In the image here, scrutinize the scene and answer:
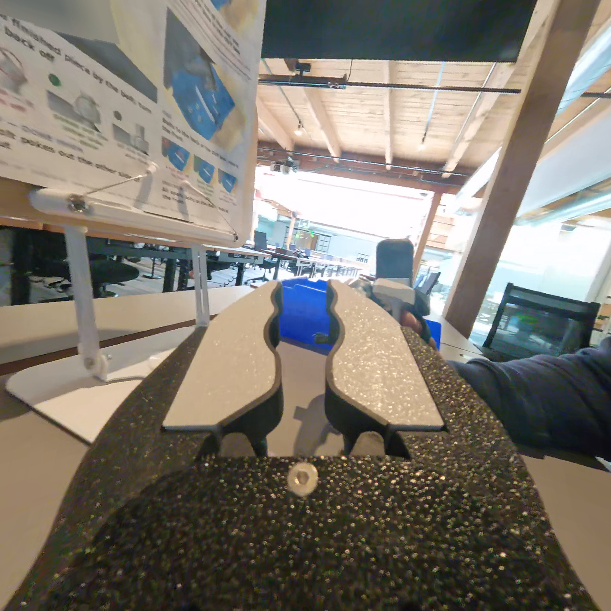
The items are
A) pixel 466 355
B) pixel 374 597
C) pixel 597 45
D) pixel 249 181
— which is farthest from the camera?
pixel 597 45

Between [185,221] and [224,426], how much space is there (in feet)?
0.939

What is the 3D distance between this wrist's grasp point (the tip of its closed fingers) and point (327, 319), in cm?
31.0

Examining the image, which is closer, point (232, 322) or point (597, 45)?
point (232, 322)

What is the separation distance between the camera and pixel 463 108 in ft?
12.230

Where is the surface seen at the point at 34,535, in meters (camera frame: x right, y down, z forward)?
(-0.132, 0.112, 0.125)

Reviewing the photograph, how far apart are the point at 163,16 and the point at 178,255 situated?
201.3 cm

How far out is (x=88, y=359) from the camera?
22.6 cm

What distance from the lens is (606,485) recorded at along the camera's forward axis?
271mm

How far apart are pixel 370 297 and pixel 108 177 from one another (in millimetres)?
235

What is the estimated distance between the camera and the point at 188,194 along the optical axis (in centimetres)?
29.1

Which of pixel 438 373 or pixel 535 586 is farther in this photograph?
pixel 438 373

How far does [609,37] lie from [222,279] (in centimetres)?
438.0

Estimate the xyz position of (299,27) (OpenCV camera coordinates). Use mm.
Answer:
(-43, -2162, 1994)

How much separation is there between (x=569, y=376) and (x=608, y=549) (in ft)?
0.604

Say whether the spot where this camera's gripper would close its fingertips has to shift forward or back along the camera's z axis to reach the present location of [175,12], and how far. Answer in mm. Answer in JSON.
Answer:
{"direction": "forward", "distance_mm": 98}

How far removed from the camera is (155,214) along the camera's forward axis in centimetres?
25.8

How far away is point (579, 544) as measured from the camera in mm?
192

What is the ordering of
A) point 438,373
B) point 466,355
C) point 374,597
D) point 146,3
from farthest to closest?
1. point 466,355
2. point 146,3
3. point 438,373
4. point 374,597

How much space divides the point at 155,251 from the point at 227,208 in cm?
180.5

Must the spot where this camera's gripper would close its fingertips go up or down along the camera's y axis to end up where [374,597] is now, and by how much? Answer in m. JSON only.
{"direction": "down", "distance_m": 0.053}

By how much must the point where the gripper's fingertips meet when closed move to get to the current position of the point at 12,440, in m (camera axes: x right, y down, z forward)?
(-0.191, 0.100, 0.025)

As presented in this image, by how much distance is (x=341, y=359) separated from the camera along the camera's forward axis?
0.261ft

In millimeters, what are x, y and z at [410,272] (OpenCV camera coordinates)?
(130, -40, 318)

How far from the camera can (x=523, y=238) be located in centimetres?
389.6

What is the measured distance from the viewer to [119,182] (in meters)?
0.220

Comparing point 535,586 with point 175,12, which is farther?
point 175,12
